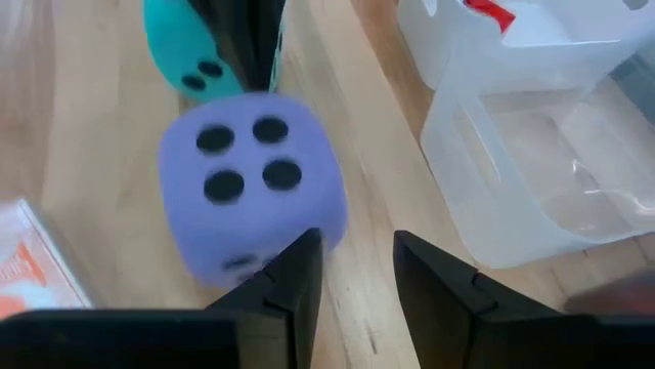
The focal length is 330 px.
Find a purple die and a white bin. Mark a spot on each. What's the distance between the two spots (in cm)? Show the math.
Purple die: pixel (251, 174), depth ≈ 14.8 cm
White bin: pixel (537, 134), depth ≈ 28.1 cm
Gap in the image plane ≈ 21.6 cm
Depth gap = 28.1 - 14.8 = 13.3 cm
Straight-line distance = √(gap in the image plane² + depth gap²) = √(21.6² + 13.3²) = 25.4 cm
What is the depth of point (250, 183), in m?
0.146
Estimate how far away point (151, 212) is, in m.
0.216
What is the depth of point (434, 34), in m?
0.252
